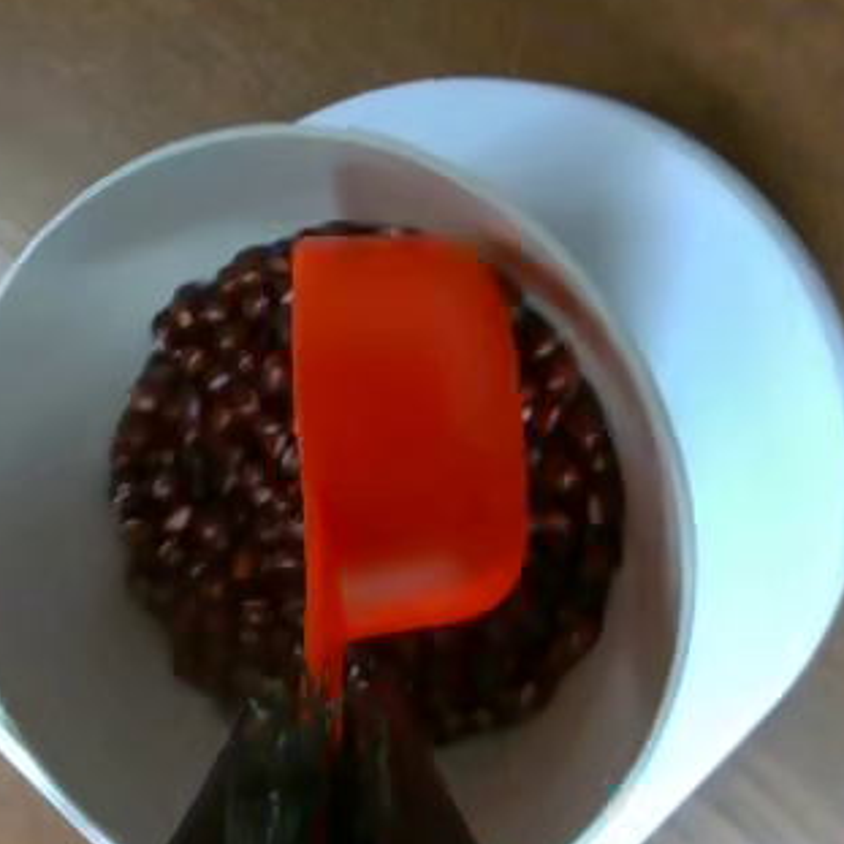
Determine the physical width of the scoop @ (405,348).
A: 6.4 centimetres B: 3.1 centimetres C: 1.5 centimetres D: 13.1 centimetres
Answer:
B
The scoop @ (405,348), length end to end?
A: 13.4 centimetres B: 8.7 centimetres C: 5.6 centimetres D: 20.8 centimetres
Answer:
C
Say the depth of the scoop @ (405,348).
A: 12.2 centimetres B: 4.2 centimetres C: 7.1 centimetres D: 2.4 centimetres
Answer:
A
